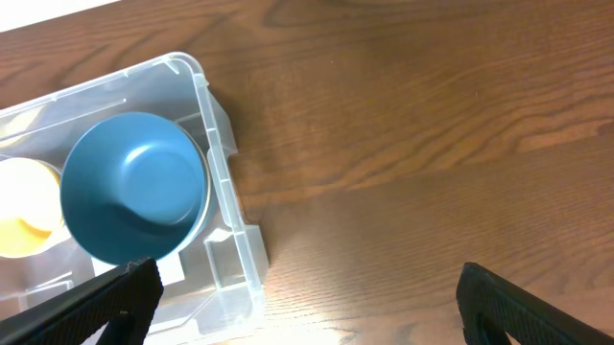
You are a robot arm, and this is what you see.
| distance to the point at (223, 55) minus distance to the point at (115, 122) | 10.0 centimeters |
| the point at (115, 122) / the point at (305, 226) distance | 25.6 centimeters |
| the point at (427, 146) depth (from camera) | 40.6 centimeters |
| depth of the point at (126, 50) | 45.6 centimeters |
| viewer distance to the point at (600, 226) | 37.8 centimeters |
| the point at (336, 22) z distance from camera | 43.1 centimeters |
